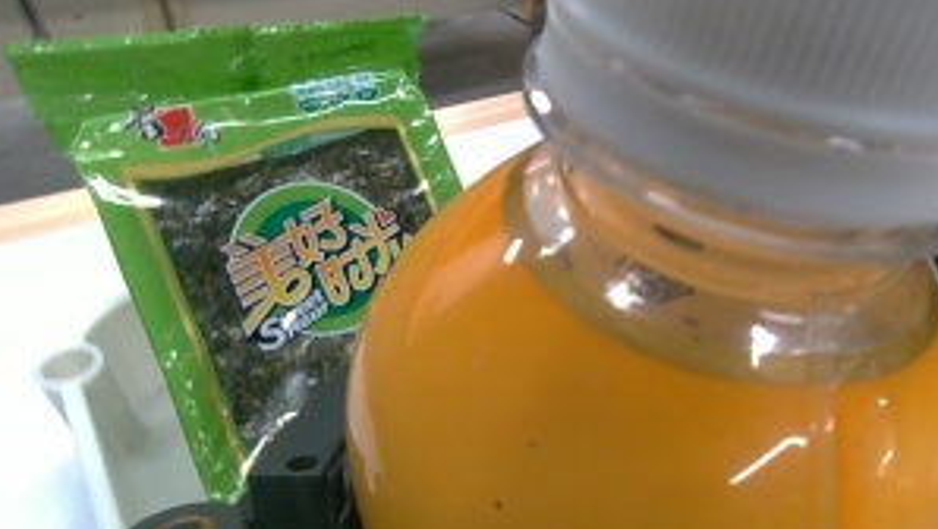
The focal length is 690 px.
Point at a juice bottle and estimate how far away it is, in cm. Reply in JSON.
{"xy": [668, 429], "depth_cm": 5.7}
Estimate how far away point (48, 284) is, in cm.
25.4
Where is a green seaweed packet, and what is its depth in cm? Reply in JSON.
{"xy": [247, 133], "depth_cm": 20.9}
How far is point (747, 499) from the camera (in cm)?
5.6
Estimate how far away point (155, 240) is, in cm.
19.0
